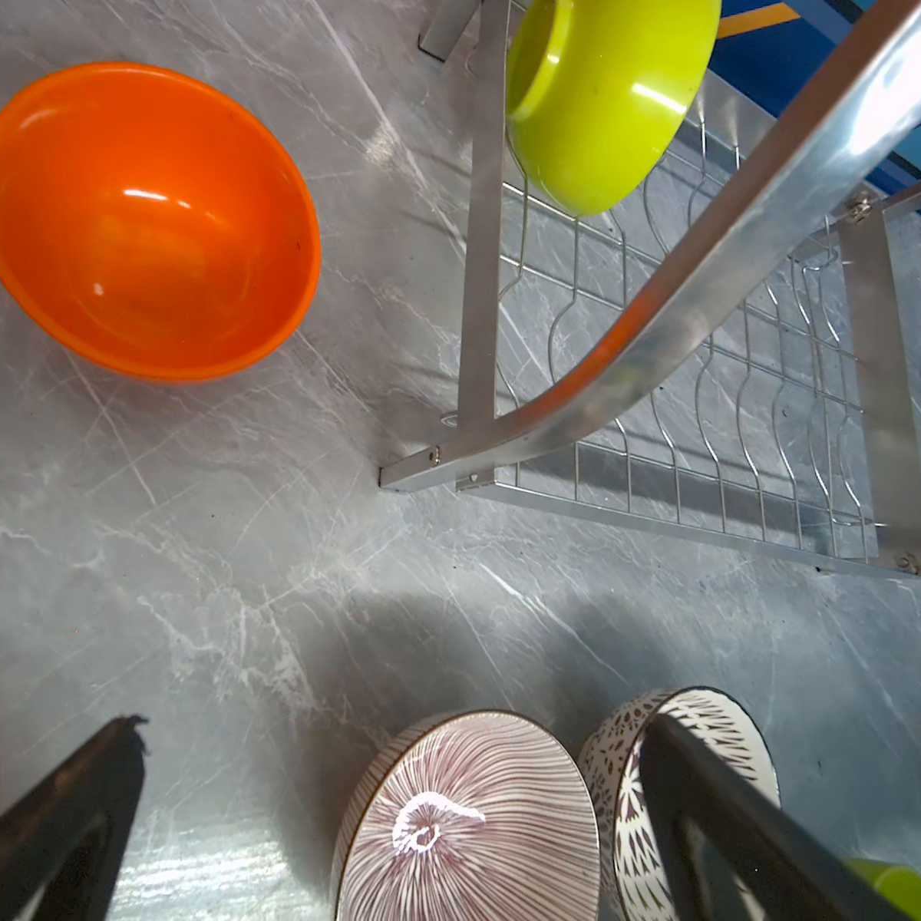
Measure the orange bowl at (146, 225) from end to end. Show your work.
Physical size ≈ 10.9 cm
Edge pixels: (44, 331), (249, 113)
Apparent size = √((249 - 44)² + (331 - 113)²) = 299 px
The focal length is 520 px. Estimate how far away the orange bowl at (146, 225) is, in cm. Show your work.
Depth = focal length × physical size / apparent size = 520 × 10.9 / 299 = 19.0 cm
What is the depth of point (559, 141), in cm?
24.8
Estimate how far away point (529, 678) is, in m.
0.278
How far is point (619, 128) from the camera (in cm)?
23.4
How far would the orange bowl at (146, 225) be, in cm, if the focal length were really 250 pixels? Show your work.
Depth = focal length × physical size / apparent size = 250 × 10.9 / 299 = 9.1 cm
